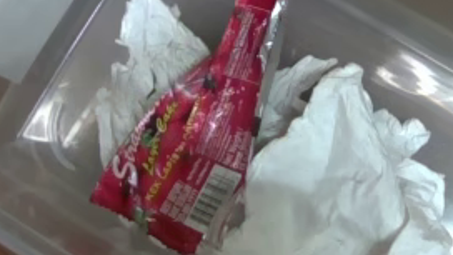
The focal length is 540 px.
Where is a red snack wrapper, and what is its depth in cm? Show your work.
Position in the image: (172, 180)
Edges: (146, 230), (279, 8)
Size in pixels = √((279 − 146)² + (230 − 8)²) = 259 px
Real size ≈ 12.4 cm
Distance from the camera = focal length × real size / size in pixels = 540 × 12.4 / 259 = 25.9 cm
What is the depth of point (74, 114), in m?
0.296
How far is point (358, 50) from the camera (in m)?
0.304
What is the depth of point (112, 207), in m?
0.256
